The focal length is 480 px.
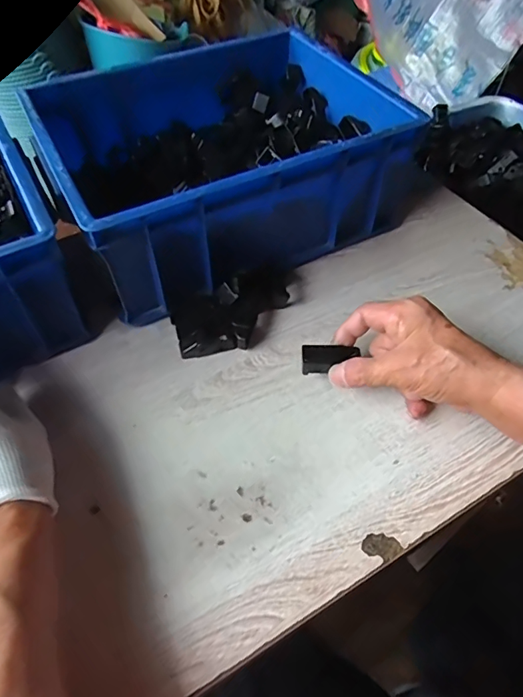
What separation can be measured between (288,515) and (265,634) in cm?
7.9

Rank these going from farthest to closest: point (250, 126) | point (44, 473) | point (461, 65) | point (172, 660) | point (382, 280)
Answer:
1. point (461, 65)
2. point (250, 126)
3. point (382, 280)
4. point (44, 473)
5. point (172, 660)

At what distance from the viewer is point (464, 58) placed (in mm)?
1211

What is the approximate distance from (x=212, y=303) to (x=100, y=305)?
106 mm

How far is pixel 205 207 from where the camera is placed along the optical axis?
1.332ft

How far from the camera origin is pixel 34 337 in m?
0.420

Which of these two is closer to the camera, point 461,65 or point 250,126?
point 250,126

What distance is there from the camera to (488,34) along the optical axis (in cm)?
113.3

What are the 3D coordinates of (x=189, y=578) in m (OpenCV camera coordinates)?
(-0.049, 0.158, 0.331)

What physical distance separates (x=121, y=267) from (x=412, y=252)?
309mm

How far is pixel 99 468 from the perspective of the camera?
37.5cm

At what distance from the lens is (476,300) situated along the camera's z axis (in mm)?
481

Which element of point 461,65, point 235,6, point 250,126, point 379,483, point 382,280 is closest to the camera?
point 379,483

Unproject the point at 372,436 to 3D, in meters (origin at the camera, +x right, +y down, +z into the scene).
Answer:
(0.091, 0.073, 0.398)

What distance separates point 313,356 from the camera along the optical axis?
0.410 metres

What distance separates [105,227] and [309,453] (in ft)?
0.780

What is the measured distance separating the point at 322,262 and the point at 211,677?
38.8 cm

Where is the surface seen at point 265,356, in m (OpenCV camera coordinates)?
(0.003, 0.007, 0.448)

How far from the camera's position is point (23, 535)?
29.4 centimetres

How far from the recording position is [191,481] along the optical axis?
1.231 feet

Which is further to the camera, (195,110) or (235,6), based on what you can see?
(235,6)

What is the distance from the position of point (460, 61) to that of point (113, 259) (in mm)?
1223

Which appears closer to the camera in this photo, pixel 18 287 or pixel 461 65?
pixel 18 287
